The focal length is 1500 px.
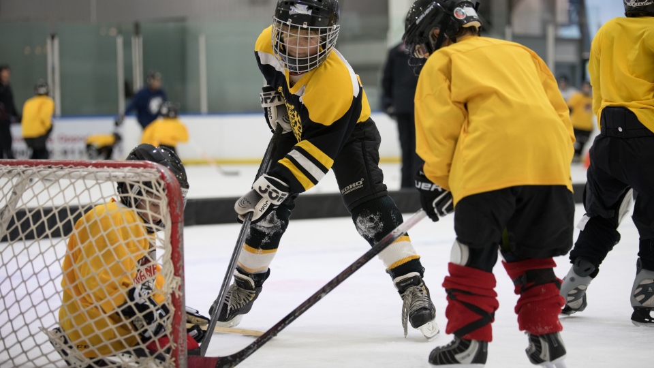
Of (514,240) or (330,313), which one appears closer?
(514,240)

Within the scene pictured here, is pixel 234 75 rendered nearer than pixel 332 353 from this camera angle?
No

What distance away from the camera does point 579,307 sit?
4.48 metres

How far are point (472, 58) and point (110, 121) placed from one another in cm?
1682

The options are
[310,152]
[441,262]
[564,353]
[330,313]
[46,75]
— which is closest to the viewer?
[564,353]

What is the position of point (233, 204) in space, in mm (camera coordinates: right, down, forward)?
(-550, 118, 8828)

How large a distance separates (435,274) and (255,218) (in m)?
2.10

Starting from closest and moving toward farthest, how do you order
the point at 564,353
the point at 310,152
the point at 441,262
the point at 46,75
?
the point at 564,353, the point at 310,152, the point at 441,262, the point at 46,75

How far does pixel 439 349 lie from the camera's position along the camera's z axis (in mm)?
3168

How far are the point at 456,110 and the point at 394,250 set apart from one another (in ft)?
4.05

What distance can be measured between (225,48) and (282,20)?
54.4 ft

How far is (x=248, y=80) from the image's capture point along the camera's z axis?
2039 cm

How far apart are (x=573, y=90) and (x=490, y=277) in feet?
55.6

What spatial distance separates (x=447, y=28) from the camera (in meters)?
3.30

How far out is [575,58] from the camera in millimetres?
20187

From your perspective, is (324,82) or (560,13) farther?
(560,13)

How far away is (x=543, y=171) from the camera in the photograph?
304cm

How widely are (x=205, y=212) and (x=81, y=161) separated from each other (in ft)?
18.4

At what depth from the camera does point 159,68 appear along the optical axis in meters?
20.6

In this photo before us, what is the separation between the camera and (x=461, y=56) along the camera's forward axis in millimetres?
3094

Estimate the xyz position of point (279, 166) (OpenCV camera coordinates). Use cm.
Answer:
(-12, -4, 382)

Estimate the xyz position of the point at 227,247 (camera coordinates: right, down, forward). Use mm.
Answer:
(-481, 307, 7258)

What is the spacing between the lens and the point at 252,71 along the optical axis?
66.9 ft
